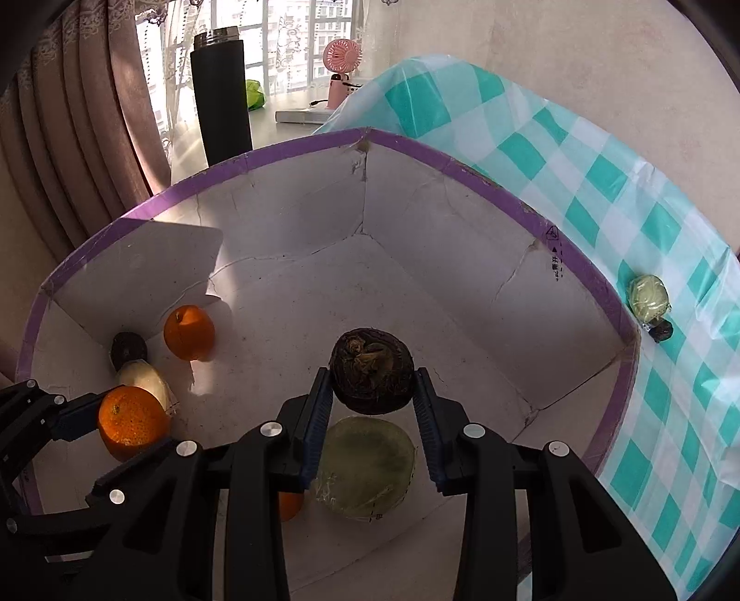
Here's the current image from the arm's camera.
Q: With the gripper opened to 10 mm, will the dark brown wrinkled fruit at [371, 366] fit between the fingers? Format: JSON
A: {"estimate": false}
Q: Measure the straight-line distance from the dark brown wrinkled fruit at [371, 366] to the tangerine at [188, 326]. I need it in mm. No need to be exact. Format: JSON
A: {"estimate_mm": 152}
